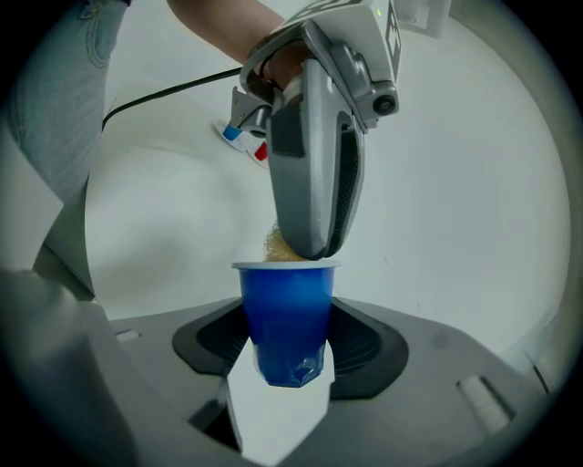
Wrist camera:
camera-to-spot at pixel column 301, row 275 distance:
0.07 m
blue plastic cup in frame:
yes
